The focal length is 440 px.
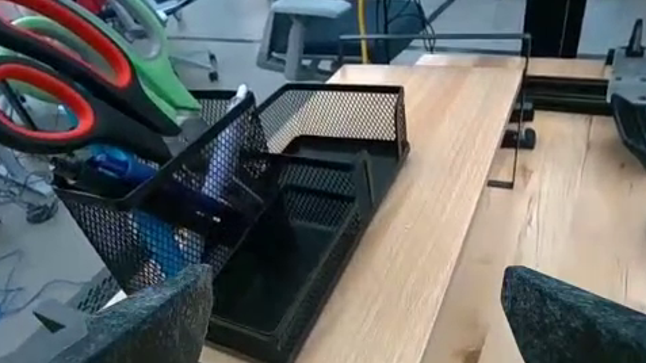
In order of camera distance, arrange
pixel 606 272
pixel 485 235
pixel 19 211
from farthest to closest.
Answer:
pixel 19 211
pixel 485 235
pixel 606 272

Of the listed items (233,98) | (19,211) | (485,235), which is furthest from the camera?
(19,211)

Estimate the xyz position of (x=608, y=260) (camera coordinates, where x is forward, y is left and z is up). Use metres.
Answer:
(0.412, -0.273, -0.076)

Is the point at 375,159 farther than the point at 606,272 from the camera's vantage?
No

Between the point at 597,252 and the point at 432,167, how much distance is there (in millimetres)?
222

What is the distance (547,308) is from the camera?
0.087 m

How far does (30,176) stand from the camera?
2.244 m

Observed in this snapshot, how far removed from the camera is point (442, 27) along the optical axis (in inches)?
119.98

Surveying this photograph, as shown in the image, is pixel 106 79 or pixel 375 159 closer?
pixel 106 79

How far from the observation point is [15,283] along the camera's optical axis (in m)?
1.628

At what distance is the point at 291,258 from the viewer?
0.272 m

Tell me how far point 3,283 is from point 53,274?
0.200 meters

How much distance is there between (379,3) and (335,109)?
984 millimetres

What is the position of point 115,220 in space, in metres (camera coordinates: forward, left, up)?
(0.196, 0.093, -0.018)

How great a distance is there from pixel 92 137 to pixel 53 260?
1.823 m

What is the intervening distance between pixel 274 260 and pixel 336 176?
0.065 metres

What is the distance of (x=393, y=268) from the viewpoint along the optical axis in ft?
0.854

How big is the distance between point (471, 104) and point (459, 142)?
63mm

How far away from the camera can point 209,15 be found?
13.522ft

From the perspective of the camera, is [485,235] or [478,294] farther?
[485,235]

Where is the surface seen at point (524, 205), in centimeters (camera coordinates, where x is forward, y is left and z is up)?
(49.5, -22.9, -2.7)

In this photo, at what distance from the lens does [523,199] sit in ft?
1.647

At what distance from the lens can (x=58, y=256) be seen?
67.44 inches
